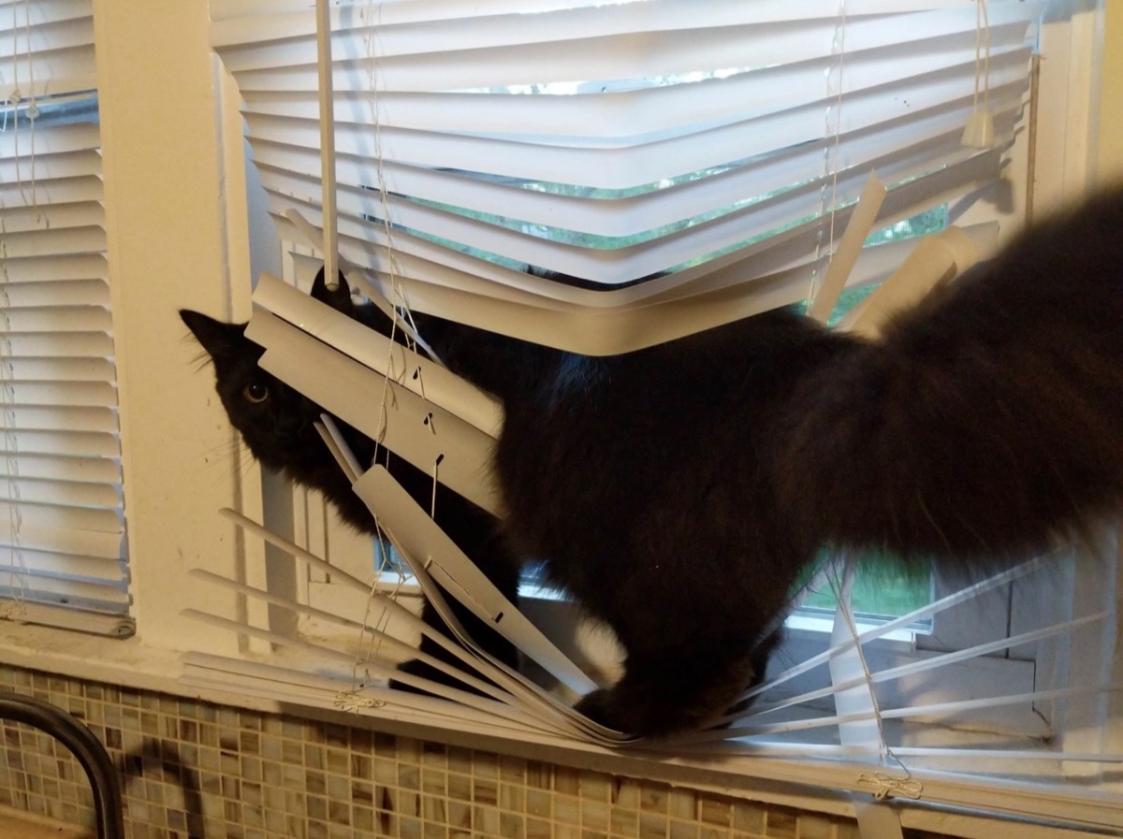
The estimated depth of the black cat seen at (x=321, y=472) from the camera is 70.4 cm.
